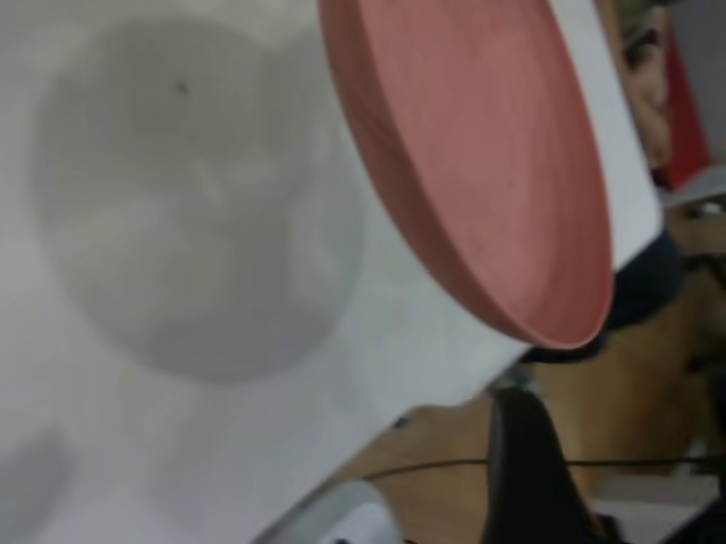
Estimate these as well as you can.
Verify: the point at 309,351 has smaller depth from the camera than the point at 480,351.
yes
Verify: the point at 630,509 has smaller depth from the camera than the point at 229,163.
no
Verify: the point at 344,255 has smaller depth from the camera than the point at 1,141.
no
